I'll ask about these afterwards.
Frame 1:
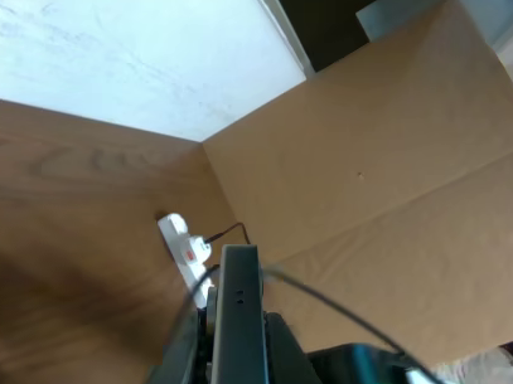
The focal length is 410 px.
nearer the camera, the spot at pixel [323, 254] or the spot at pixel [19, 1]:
The spot at pixel [19, 1]
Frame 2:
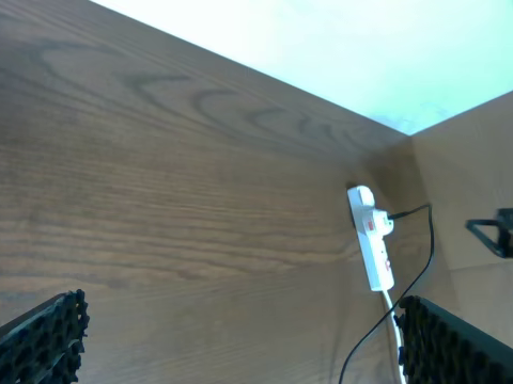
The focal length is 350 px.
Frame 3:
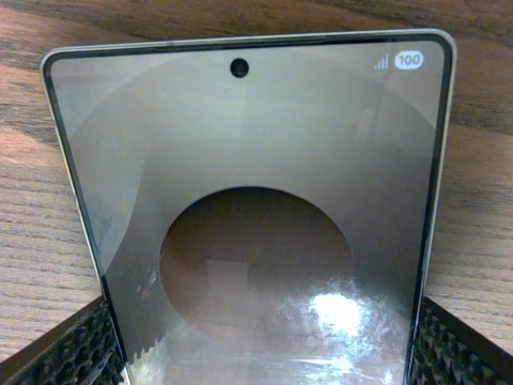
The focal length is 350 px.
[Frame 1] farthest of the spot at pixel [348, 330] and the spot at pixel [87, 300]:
The spot at pixel [348, 330]
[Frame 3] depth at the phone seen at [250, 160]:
76 millimeters
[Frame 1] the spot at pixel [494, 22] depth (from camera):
2345 millimeters
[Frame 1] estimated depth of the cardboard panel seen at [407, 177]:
1049 millimeters
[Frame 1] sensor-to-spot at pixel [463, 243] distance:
1013 millimeters
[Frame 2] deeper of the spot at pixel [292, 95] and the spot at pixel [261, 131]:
The spot at pixel [292, 95]
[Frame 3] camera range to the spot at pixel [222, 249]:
85 millimeters
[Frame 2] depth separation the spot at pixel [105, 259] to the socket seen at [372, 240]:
334 millimeters
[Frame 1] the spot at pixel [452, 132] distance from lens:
1010 millimeters
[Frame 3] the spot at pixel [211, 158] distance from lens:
76 millimeters
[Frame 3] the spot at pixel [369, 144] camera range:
72 millimeters
